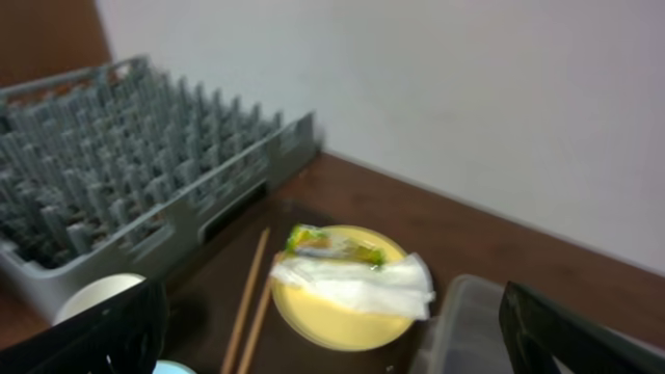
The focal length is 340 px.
For a straight-on approach to the plate at x=340, y=328, shift the end effector 11 mm right and 244 mm down.
The estimated depth of the plate at x=340, y=328 from the camera is 393 mm.
